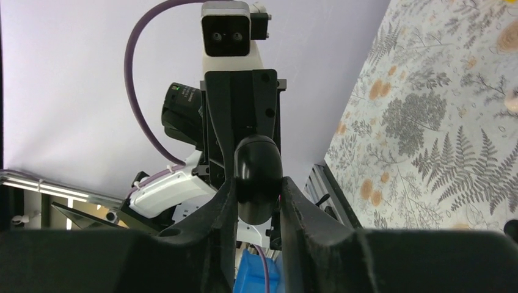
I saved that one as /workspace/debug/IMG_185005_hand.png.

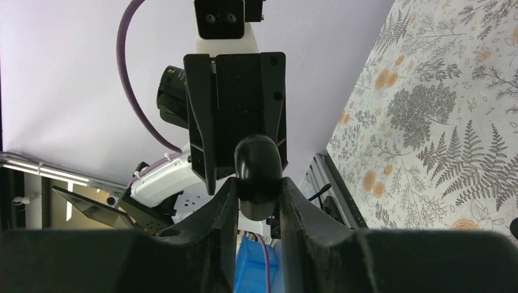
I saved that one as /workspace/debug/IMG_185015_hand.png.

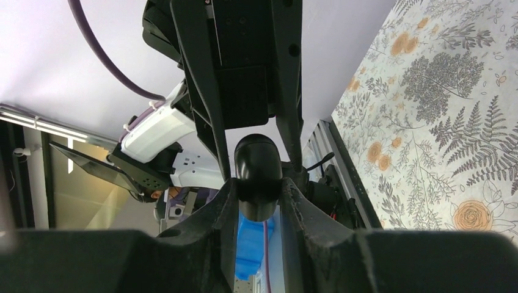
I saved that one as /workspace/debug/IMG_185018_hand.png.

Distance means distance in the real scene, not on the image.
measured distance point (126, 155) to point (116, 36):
15.3 inches
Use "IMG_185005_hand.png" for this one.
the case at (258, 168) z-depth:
5.0 inches
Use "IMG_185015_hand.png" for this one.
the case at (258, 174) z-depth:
5.0 inches
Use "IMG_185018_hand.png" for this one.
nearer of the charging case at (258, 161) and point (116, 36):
The charging case at (258, 161)
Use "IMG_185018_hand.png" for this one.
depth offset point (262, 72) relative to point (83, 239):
6.5 inches
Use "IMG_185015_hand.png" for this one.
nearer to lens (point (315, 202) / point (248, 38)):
Point (248, 38)
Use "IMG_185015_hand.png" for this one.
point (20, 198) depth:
98.4 inches
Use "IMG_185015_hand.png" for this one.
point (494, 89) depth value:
11.8 inches
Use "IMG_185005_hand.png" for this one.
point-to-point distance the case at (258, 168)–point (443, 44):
16.7 inches
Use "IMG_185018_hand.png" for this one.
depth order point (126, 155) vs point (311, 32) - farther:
Point (311, 32)
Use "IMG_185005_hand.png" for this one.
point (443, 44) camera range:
15.7 inches
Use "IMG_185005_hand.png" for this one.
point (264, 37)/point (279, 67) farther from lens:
Point (279, 67)
